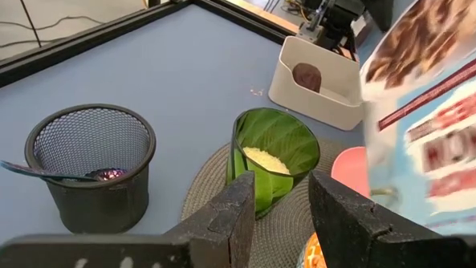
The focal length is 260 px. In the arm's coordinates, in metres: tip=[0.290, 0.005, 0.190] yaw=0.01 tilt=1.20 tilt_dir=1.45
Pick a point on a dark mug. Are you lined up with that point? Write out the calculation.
Dark mug: pixel (91, 167)
Going straight down, the gripper lands: below the image
Error right in the image ≈ -0.134 m
Error up in the image ≈ 0.102 m
Image right, in the arm's axes = (cos(yaw), sin(yaw)) = (cos(0.01), sin(0.01)) = (1.000, 0.010)
Image up, in the arm's axes = (-sin(yaw), cos(yaw)) = (-0.010, 1.000)
Move = error right * image right + error up * image up = -0.134 * (1.000, 0.010) + 0.102 * (-0.010, 1.000) = (-0.135, 0.101) m
New position = tip + move = (0.290, 0.005) + (-0.135, 0.101) = (0.155, 0.106) m
Distance to move = sqrt((-0.135)^2 + 0.101^2) = 0.169 m
Lined up (within 0.02 m)? 0.169 >= 0.02, so no
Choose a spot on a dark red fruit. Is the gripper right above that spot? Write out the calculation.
Dark red fruit: pixel (306, 76)
Going straight down, the gripper lands: below the image
Error right in the image ≈ 0.121 m
Error up in the image ≈ 0.367 m
Image right, in the arm's axes = (cos(yaw), sin(yaw)) = (cos(0.01), sin(0.01)) = (1.000, 0.010)
Image up, in the arm's axes = (-sin(yaw), cos(yaw)) = (-0.010, 1.000)
Move = error right * image right + error up * image up = 0.121 * (1.000, 0.010) + 0.367 * (-0.010, 1.000) = (0.117, 0.368) m
New position = tip + move = (0.290, 0.005) + (0.117, 0.368) = (0.407, 0.373) m
Distance to move = sqrt(0.117^2 + 0.368^2) = 0.386 m
Lined up (within 0.02 m)? 0.386 >= 0.02, so no
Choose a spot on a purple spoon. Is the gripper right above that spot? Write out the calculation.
Purple spoon: pixel (46, 173)
Going straight down, the gripper lands: below the image
Error right in the image ≈ -0.130 m
Error up in the image ≈ 0.043 m
Image right, in the arm's axes = (cos(yaw), sin(yaw)) = (cos(0.01), sin(0.01)) = (1.000, 0.010)
Image up, in the arm's axes = (-sin(yaw), cos(yaw)) = (-0.010, 1.000)
Move = error right * image right + error up * image up = -0.130 * (1.000, 0.010) + 0.043 * (-0.010, 1.000) = (-0.130, 0.042) m
New position = tip + move = (0.290, 0.005) + (-0.130, 0.042) = (0.160, 0.047) m
Distance to move = sqrt((-0.130)^2 + 0.042^2) = 0.137 m
Lined up (within 0.02 m)? 0.137 >= 0.02, so no
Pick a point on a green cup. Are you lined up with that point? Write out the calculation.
Green cup: pixel (269, 157)
Going straight down, the gripper lands: below the image
Error right in the image ≈ 0.046 m
Error up in the image ≈ 0.149 m
Image right, in the arm's axes = (cos(yaw), sin(yaw)) = (cos(0.01), sin(0.01)) = (1.000, 0.010)
Image up, in the arm's axes = (-sin(yaw), cos(yaw)) = (-0.010, 1.000)
Move = error right * image right + error up * image up = 0.046 * (1.000, 0.010) + 0.149 * (-0.010, 1.000) = (0.045, 0.149) m
New position = tip + move = (0.290, 0.005) + (0.045, 0.149) = (0.335, 0.154) m
Distance to move = sqrt(0.045^2 + 0.149^2) = 0.156 m
Lined up (within 0.02 m)? 0.156 >= 0.02, so no
